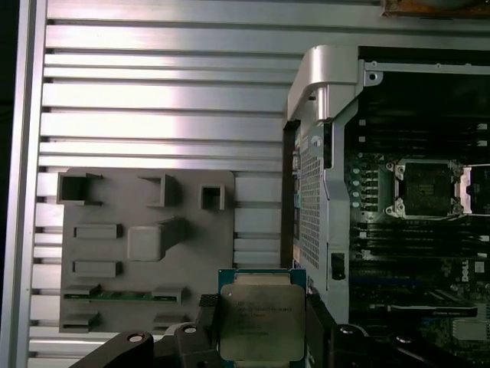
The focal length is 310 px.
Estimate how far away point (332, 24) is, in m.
0.407
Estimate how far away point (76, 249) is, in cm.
38.4
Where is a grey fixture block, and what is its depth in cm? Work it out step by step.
Location: (84, 230)
Edges: (73, 231), (121, 231)
Size in pixels = 121 - 73 = 48 px
Actual size ≈ 5.9 cm
Distance = focal length * actual size / size in pixels = 310 * 5.9 / 48 = 38.1 cm
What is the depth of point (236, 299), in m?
0.150
